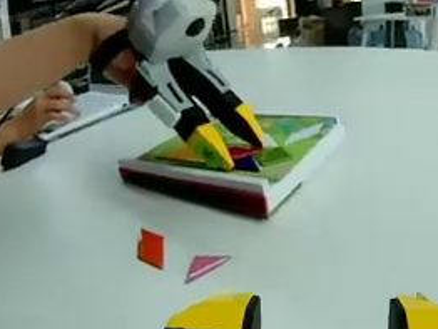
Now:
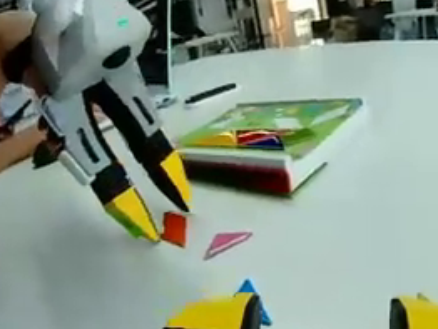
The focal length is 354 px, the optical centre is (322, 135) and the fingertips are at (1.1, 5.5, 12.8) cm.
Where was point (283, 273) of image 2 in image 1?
[269, 291]
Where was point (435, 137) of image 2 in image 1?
[410, 160]
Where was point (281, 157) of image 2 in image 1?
[258, 181]
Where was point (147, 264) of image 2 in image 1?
[126, 285]
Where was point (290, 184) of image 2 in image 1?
[267, 207]
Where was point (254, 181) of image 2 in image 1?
[231, 202]
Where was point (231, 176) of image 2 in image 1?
[207, 196]
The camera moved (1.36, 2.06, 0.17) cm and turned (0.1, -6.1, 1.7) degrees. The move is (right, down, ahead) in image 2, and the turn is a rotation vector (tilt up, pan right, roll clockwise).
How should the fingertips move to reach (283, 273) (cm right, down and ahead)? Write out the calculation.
Match in image 1: (269, 291)
Lens distortion: too large to triangulate
Estimated depth ≈ 20.7 cm
Right of the camera ≈ -2.5 cm
Down from the camera ≈ 8.5 cm
From the fingertips = (right, down, depth) - fingertips = (-2.5, 8.5, 20.7) - (1.1, 5.5, 12.8) = (-3.6, 3.0, 7.9) cm
Would the fingertips close on that exact spot? no
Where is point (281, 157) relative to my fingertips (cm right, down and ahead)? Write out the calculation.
Match in image 1: (258, 181)
Lens distortion: small
With the camera's turn undone = (258, 181) rotated by (-0.1, 6.1, -1.7) degrees = (298, 182)
Disparity in y = 182 - 157 = 25 px
Pixels from centre = 182 - 135 = 47 px
Depth = (focal length · move down - pixels from centre · move ahead) / disparity = (354 · 2.06 - 47 · 0.17) / 25 = (729.24 - 7.99) / 25 = 721.25 / 25 = 28.9 cm
Right of the camera = (x - centre x) · depth / focal length = (281 - 322) · 28.9 / 354 = -3.3 cm
Down from the camera = (y - centre y) · depth / focal length = (157 - 135) · 28.9 / 354 = 1.8 cm
From the fingertips = (right, down, depth) - fingertips = (-3.3, 1.8, 28.9) - (1.1, 5.5, 12.8) = (-4.4, -3.7, 16.1) cm
Would the fingertips close on that exact spot? no
